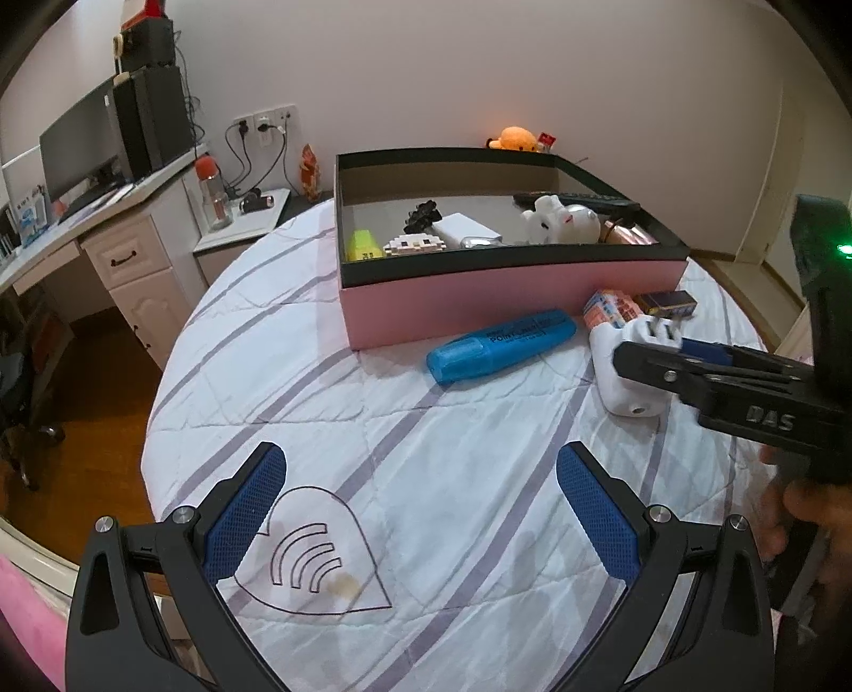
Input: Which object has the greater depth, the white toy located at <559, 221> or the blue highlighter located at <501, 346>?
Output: The white toy.
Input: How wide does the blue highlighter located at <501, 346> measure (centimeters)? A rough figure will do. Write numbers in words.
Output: Three centimetres.
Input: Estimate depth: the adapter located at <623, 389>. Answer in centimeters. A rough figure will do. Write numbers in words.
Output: Fifteen centimetres.
